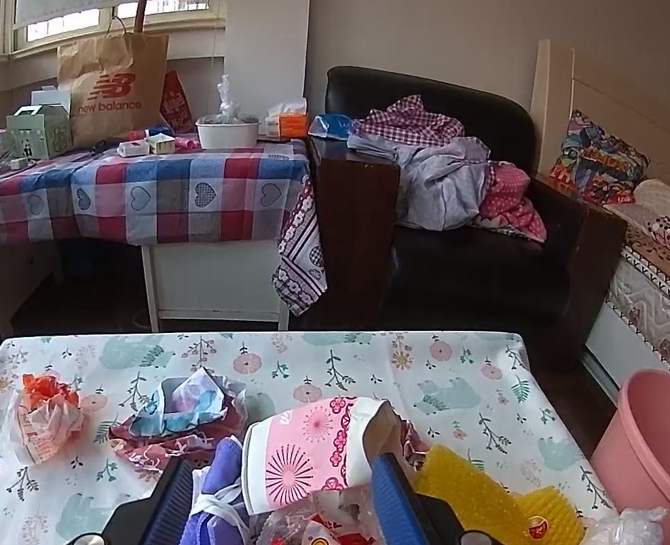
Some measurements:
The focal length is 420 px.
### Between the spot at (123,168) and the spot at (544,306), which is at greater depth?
spot at (544,306)

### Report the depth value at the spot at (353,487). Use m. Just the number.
0.16

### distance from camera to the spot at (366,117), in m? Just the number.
1.31

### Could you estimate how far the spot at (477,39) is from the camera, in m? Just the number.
1.43

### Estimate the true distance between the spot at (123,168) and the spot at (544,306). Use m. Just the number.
1.12

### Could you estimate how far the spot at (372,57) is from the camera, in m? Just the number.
1.44

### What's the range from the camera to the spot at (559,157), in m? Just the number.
1.47

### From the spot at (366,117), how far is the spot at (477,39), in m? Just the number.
0.66

